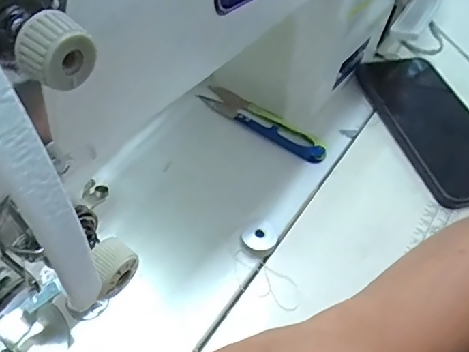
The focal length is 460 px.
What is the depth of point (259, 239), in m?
0.307
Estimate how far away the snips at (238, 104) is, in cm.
38.6
